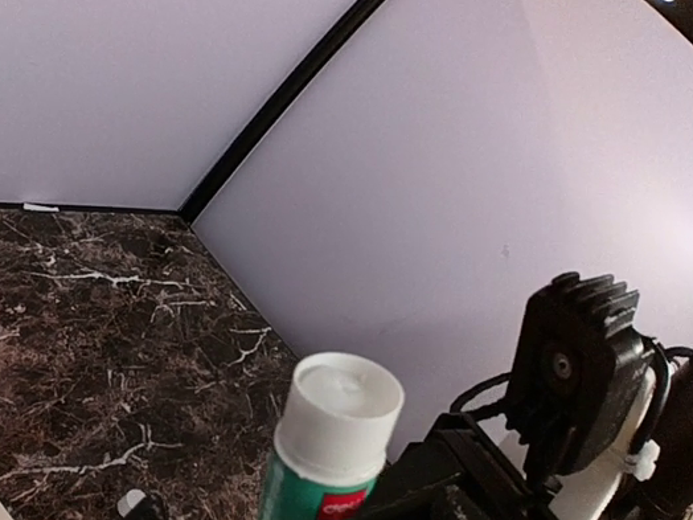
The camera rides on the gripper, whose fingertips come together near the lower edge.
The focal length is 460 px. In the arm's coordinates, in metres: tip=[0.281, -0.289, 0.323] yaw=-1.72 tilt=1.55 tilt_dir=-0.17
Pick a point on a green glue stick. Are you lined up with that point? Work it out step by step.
Green glue stick: pixel (345, 398)
Going straight down, the gripper lands at: (302, 515)
Error right in the image ~ -0.017 m, after correcting for the viewing angle (in raw pixels, the point is right of the landing spot)
Error up in the image ~ 0.003 m
Image right, in the arm's axes = (cos(yaw), sin(yaw)) = (cos(-1.72), sin(-1.72)) = (-0.149, -0.989)
Image up, in the arm's axes = (-sin(yaw), cos(yaw)) = (0.989, -0.149)
Move = error right * image right + error up * image up = -0.017 * (-0.149, -0.989) + 0.003 * (0.989, -0.149) = (0.005, 0.016) m
Target = tip + move = (0.281, -0.289) + (0.005, 0.016) = (0.286, -0.273) m
Length of the move = sqrt(0.005**2 + 0.016**2) = 0.017 m
Lined up (within 0.02 m)? 0.017 < 0.02, so yes
